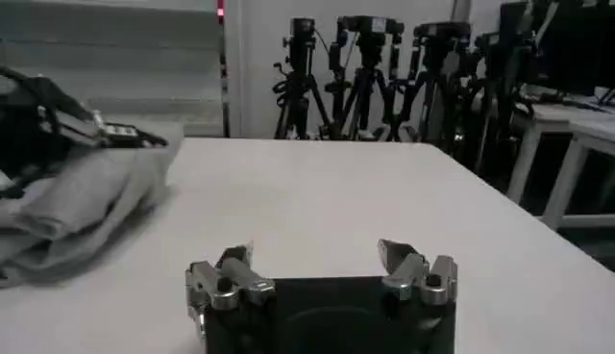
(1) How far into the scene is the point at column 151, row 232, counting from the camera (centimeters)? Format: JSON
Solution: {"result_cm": 34.3}
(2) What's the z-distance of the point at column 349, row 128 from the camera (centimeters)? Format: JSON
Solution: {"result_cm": 125.3}
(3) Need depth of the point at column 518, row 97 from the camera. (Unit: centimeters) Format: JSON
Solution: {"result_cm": 115.8}
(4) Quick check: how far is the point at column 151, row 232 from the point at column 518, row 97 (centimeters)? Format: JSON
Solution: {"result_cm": 129.2}
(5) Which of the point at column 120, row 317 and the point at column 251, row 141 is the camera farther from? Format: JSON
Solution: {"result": "point at column 251, row 141"}
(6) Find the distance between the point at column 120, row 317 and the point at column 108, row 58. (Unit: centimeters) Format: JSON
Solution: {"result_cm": 135.6}
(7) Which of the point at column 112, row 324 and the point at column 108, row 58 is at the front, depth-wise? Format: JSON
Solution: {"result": "point at column 112, row 324"}
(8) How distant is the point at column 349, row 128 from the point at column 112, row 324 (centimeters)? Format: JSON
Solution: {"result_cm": 111.1}
